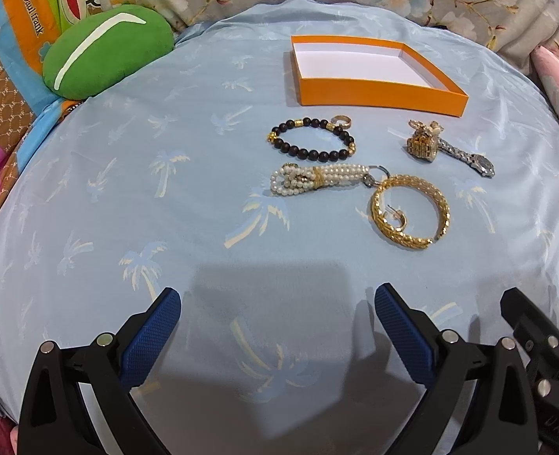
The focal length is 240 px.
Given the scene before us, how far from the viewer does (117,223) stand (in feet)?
0.539

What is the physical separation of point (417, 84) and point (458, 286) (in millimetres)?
286

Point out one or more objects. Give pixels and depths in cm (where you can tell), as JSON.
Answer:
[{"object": "pearl keychain", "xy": [318, 178], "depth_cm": 15.8}, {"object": "green cushion", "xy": [105, 50], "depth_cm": 32.3}, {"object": "black bead bracelet", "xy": [313, 139]}, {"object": "empty orange box", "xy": [376, 95], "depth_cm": 20.6}, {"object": "silver watch", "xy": [472, 158], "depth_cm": 16.8}, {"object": "gold cuff bracelet", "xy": [410, 211]}]

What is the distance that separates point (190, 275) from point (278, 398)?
87mm

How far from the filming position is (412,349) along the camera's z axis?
0.071 m

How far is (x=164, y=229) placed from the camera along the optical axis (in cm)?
15.7

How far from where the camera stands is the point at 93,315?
0.124 m

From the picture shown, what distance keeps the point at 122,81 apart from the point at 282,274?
539mm

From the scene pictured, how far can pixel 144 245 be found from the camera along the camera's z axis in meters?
0.152

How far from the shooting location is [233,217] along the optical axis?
0.158 meters

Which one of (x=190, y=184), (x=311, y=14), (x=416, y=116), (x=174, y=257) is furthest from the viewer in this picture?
(x=311, y=14)

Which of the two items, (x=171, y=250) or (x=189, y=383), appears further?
(x=171, y=250)

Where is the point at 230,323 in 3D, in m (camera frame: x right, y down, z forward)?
(-0.026, 0.052, 0.121)

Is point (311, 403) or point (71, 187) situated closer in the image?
point (311, 403)

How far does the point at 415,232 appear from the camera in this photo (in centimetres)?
14.0

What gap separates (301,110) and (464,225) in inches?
7.15

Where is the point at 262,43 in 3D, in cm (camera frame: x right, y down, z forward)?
(-3.2, -36.2, 37.4)

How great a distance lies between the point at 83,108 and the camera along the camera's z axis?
0.325 m
